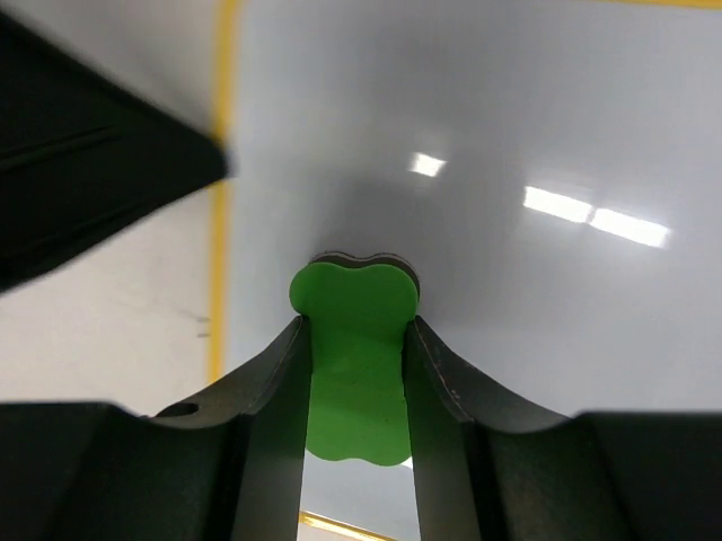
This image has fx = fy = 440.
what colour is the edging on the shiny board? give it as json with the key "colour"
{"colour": "yellow"}
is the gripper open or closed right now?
it's closed around a block.
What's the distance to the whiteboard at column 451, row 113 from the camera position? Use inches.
5.4 inches
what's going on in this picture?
a black gripper is holding a green block with wavy ends over a shiny white board, with a dark pointed shape off to the left.
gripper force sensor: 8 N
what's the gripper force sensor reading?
8 N
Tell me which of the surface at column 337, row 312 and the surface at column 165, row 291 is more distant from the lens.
the surface at column 165, row 291
